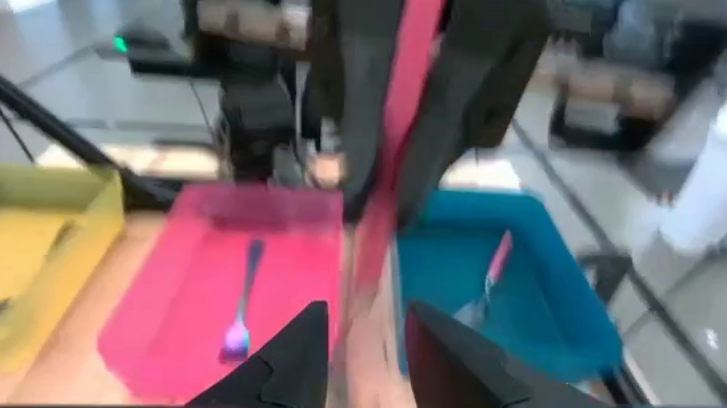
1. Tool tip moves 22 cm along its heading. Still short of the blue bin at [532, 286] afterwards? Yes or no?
yes
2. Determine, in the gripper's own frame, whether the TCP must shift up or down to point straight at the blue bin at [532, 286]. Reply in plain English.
To aim directly at the blue bin at [532, 286], the end effector must shift, in its own frame, down.
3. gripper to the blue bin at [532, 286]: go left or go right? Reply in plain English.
Horizontally, the blue bin at [532, 286] is offset from the gripper to the right.
